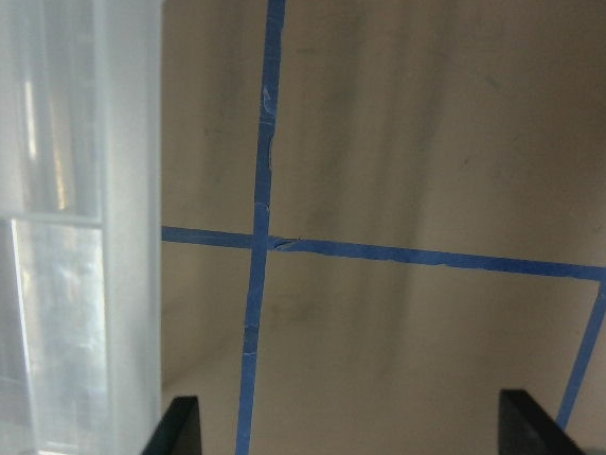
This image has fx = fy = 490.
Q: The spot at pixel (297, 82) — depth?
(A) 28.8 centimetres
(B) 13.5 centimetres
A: A
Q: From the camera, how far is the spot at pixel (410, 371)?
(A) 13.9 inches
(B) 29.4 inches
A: A
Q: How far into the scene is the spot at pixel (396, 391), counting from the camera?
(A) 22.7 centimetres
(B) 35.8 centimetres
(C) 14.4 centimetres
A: B
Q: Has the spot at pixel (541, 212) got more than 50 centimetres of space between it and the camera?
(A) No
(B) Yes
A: A
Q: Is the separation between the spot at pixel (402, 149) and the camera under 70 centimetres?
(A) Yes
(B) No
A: A
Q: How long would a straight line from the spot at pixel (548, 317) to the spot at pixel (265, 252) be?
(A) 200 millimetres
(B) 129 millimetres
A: A
